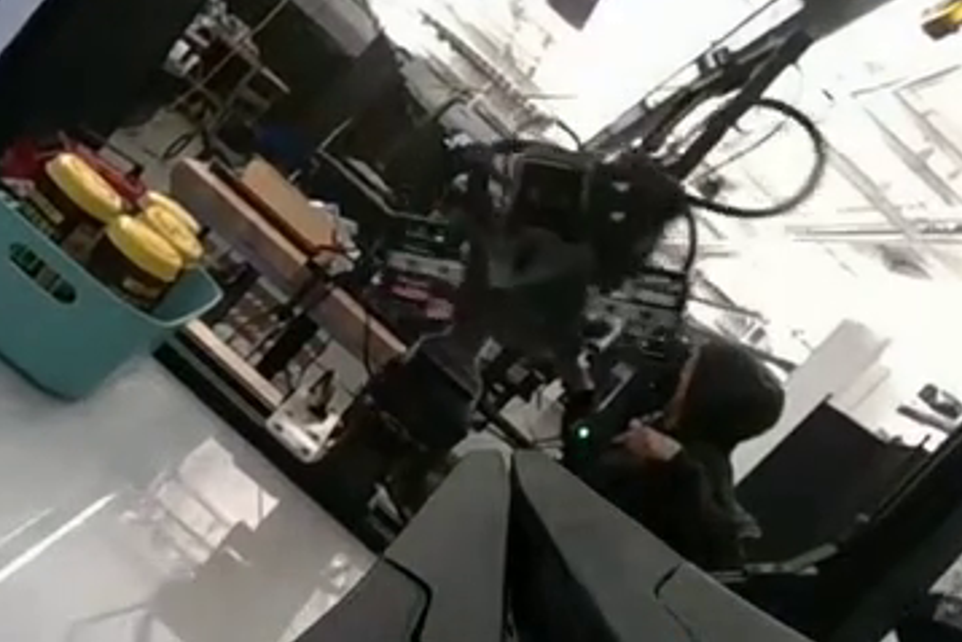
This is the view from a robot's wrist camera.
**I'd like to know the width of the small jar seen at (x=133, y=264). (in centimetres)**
5

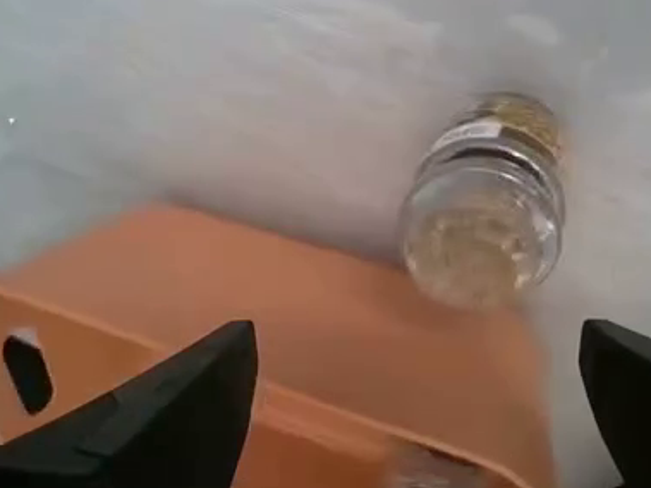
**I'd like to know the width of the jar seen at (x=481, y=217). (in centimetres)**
4

